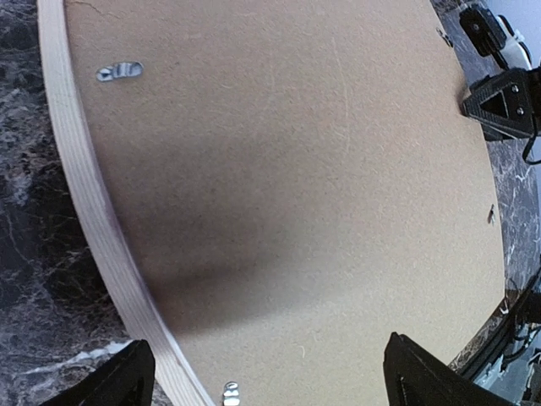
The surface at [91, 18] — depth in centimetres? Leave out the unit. 11.6
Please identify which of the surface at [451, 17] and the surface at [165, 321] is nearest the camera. surface at [165, 321]
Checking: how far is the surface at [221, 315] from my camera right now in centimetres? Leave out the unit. 13.6
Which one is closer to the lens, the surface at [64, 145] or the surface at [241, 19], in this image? surface at [64, 145]
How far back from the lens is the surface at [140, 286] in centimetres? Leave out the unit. 12.2
